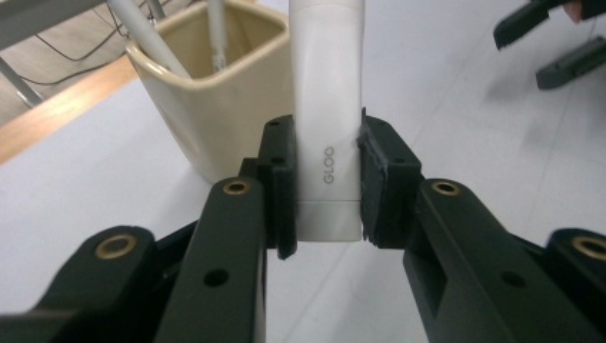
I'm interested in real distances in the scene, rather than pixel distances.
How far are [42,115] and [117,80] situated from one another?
9.0 cm

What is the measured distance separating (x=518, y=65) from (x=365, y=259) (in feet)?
0.862

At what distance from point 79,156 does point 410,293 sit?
0.973ft

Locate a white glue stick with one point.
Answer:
(328, 107)

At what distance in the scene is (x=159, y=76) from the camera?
156mm

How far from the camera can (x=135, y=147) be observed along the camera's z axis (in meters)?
0.279

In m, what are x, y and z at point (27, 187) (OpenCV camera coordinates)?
(-0.233, 0.014, 0.261)

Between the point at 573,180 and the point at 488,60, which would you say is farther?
the point at 488,60

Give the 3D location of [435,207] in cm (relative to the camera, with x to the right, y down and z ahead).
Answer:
(3.0, 0.8, 7.0)

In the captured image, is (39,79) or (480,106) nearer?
(480,106)

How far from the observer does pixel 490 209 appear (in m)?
0.213

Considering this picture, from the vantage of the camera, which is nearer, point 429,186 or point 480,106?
point 429,186

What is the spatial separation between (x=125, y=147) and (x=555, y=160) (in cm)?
35.6

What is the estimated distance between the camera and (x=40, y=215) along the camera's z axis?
0.242 m

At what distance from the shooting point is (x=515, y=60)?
31.2 centimetres

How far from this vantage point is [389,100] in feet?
0.950

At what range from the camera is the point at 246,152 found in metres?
0.189

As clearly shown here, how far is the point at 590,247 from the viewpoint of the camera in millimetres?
62
